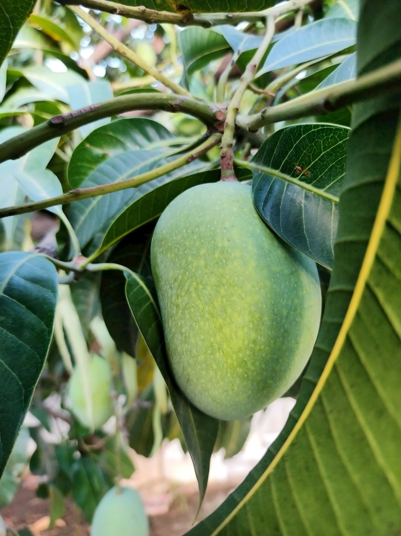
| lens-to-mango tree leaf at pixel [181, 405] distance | 25 centimetres |
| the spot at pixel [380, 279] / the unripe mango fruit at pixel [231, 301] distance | 8 centimetres |
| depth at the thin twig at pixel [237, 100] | 25 centimetres |
